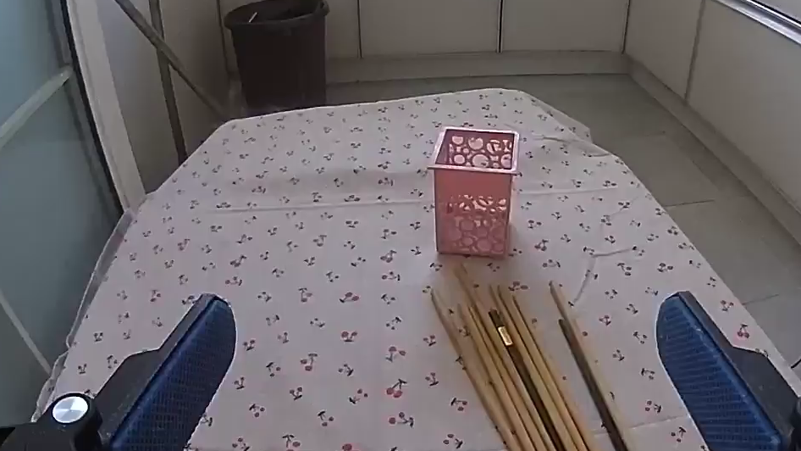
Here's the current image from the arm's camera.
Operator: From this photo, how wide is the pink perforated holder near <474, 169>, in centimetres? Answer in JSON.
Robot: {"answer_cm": 6.8}
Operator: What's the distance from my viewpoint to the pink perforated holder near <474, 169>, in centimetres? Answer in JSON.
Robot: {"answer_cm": 44.5}
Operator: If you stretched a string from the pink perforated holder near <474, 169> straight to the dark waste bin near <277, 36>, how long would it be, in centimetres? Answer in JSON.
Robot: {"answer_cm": 83.0}
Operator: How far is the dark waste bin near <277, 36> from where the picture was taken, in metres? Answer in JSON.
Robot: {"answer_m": 1.112}
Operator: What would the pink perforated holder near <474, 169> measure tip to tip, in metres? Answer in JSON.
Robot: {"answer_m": 0.121}
